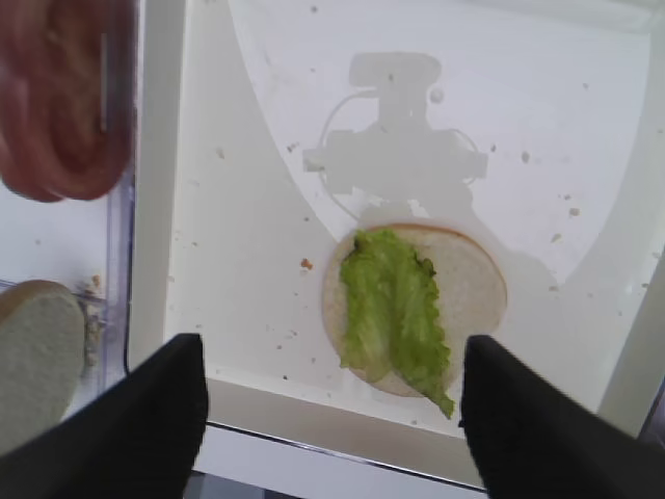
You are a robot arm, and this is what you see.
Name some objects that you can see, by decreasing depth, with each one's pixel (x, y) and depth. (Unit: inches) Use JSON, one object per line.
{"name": "round bread slice", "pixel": [473, 290], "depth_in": 9.5}
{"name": "white tray", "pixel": [271, 132], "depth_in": 9.5}
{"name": "green lettuce leaf", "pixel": [393, 312], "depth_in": 9.3}
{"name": "round bread slice", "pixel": [43, 329], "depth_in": 9.3}

